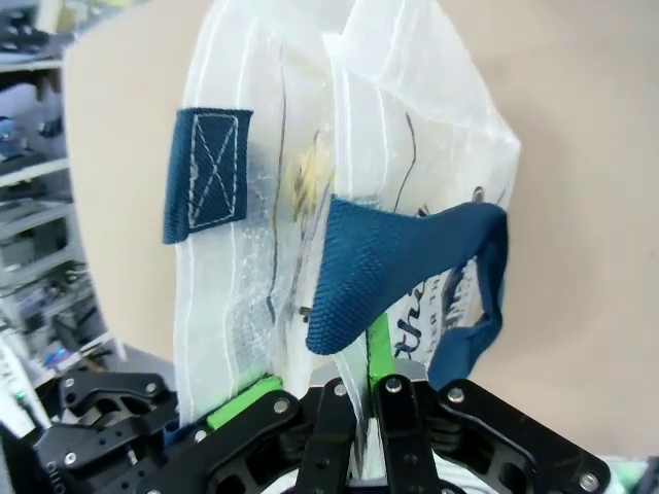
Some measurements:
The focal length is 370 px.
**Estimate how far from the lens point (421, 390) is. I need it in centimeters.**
10.6 cm

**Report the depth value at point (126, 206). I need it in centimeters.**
51.3 cm

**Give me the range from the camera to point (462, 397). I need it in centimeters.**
9.6 cm

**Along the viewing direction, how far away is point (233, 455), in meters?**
0.081 m

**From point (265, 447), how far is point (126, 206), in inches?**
21.1 in

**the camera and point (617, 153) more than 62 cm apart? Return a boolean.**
False

